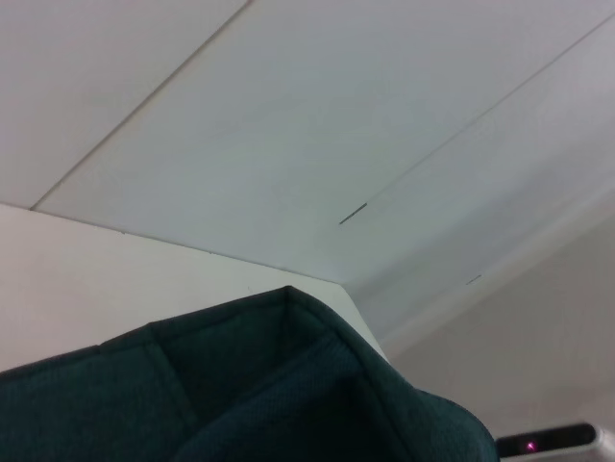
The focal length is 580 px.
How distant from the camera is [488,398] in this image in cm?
160.8

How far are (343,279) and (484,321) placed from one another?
0.828m

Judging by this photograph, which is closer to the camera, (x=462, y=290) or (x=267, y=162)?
(x=267, y=162)

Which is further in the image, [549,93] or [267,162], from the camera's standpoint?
[549,93]

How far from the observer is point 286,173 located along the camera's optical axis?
0.573m

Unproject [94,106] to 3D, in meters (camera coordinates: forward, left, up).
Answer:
(0.388, 0.136, 0.084)

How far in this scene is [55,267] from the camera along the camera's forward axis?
17.05 inches

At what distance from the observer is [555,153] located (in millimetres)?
886

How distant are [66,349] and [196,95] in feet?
0.644

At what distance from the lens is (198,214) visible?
56.4 cm

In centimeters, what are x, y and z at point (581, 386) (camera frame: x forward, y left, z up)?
(152.5, -72.2, -39.4)

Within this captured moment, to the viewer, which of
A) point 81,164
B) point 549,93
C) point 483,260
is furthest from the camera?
point 483,260

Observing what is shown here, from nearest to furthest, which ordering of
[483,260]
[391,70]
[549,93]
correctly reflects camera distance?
[391,70], [549,93], [483,260]

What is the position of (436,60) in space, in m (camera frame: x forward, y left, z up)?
(0.523, -0.120, 0.154)

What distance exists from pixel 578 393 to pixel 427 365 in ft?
1.271

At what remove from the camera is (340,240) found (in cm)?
78.8

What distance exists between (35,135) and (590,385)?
152.6 cm

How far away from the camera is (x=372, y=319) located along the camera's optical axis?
1247 mm

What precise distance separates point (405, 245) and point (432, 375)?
85.2cm

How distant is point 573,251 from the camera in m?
1.552

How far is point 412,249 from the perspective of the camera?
97.0cm

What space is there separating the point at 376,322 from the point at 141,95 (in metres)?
0.976

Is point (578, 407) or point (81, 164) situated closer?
point (81, 164)
